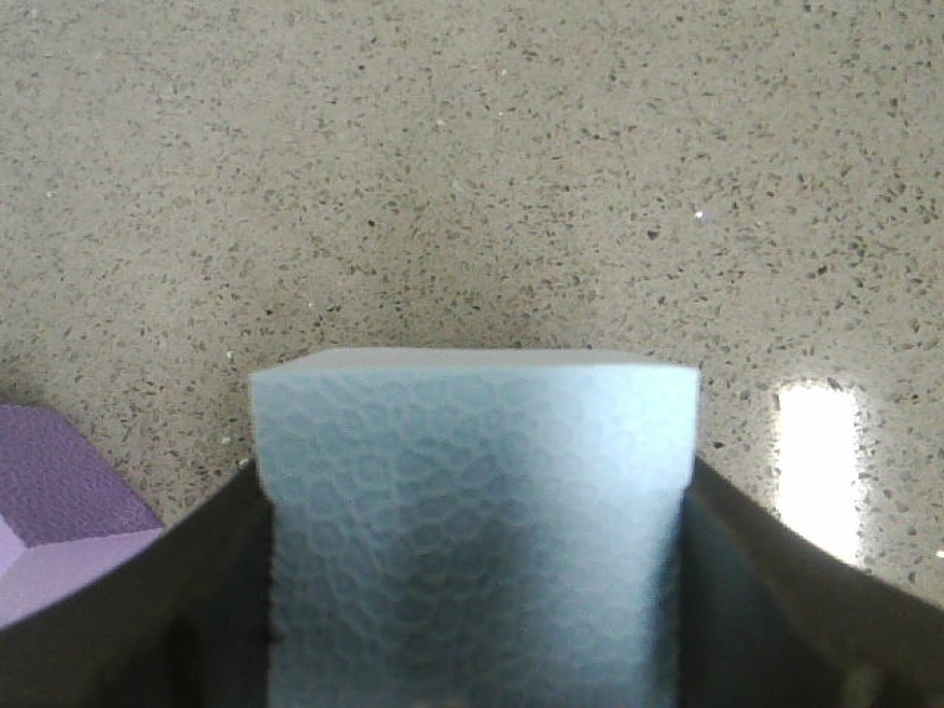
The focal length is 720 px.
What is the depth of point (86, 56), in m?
0.282
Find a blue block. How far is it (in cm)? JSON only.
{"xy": [480, 502], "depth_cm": 9.4}
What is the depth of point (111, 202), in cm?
26.7
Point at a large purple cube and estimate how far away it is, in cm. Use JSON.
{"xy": [74, 522], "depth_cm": 20.3}
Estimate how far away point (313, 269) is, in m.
0.247
